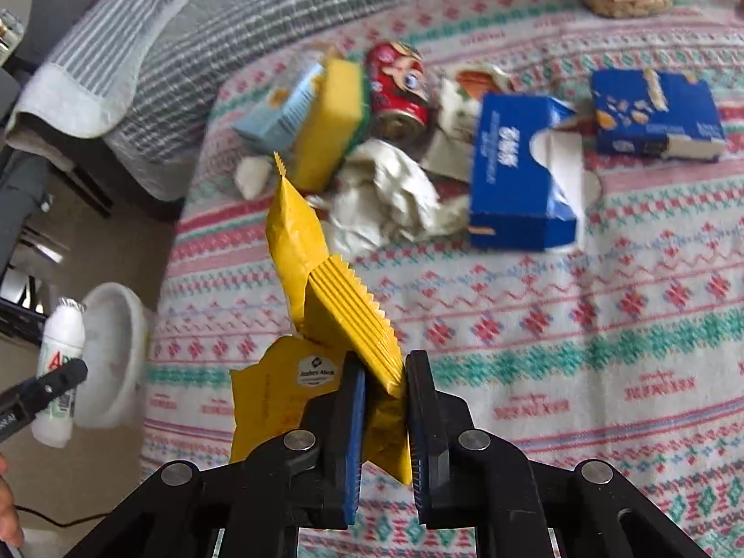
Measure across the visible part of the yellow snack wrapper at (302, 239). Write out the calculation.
Physical size ≈ 1.9 cm
Edges: (269, 250), (322, 233)
Size in pixels = √((322 - 269)² + (250 - 233)²) = 56 px
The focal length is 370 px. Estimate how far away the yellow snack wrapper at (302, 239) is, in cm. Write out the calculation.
Distance = focal length × physical size / size in pixels = 370 × 1.9 / 56 = 12.6 cm
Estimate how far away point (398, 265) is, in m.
0.246
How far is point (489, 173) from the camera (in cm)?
22.2
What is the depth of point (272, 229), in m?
0.122
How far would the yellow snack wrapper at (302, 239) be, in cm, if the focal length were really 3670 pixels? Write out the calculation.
Distance = focal length × physical size / size in pixels = 3670 × 1.9 / 56 = 124.5 cm
